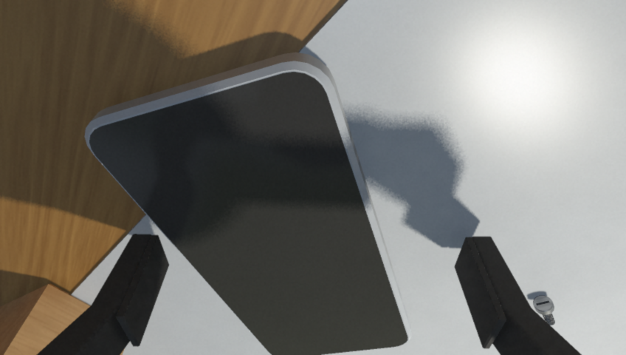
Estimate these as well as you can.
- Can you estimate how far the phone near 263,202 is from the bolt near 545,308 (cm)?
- 13.0 cm
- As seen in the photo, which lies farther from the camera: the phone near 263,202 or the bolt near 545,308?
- the bolt
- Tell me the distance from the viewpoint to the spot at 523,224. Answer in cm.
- 13.7 cm
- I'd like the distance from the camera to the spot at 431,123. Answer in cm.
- 11.0 cm
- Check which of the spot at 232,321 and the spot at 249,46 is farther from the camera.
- the spot at 232,321
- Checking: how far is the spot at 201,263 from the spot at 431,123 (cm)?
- 9.8 cm
